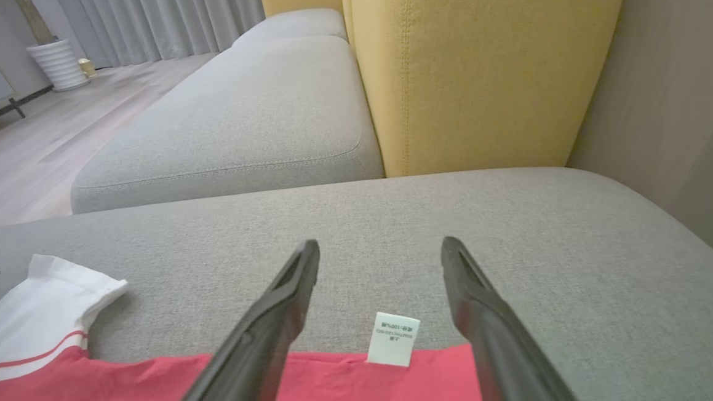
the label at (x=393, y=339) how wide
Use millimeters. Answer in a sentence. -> The label at (x=393, y=339) is approximately 25 mm in width.
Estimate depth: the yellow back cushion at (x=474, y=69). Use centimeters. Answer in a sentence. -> The yellow back cushion at (x=474, y=69) appears at a camera distance of 38.3 cm.
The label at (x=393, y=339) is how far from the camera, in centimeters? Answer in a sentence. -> The camera sees the label at (x=393, y=339) at a depth of 17.7 cm.
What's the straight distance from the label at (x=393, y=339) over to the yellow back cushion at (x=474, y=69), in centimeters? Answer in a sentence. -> From the label at (x=393, y=339) to the yellow back cushion at (x=474, y=69) it is 35.4 cm.
